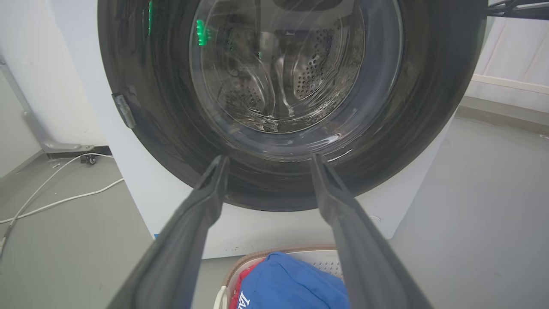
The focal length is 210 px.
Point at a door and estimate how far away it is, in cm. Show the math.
Pixel: (171, 141)
Edges: (116, 105), (457, 105)
Apparent size = 457 - 116 = 341 px
True size: about 48.3 cm
Depth = focal length * true size / apparent size = 210 * 48.3 / 341 = 29.7 cm
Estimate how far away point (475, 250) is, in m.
0.572
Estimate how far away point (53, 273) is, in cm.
52.7
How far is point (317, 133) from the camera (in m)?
0.403
